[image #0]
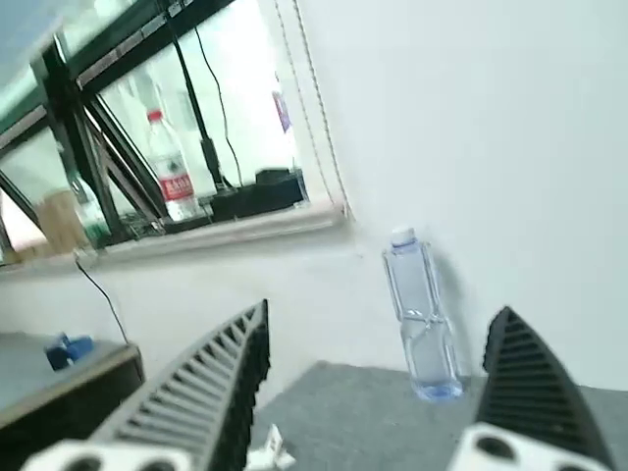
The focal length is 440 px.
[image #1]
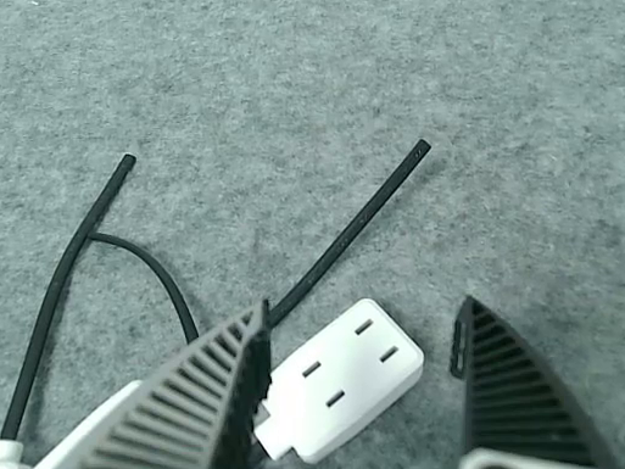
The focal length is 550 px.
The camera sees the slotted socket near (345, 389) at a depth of 17 centimeters.
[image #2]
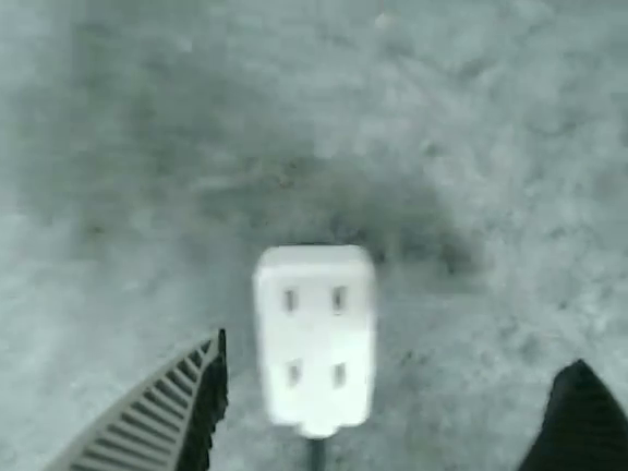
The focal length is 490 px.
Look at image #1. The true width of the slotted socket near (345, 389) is 3 centimeters.
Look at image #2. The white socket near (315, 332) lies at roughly 13 centimeters from the camera.
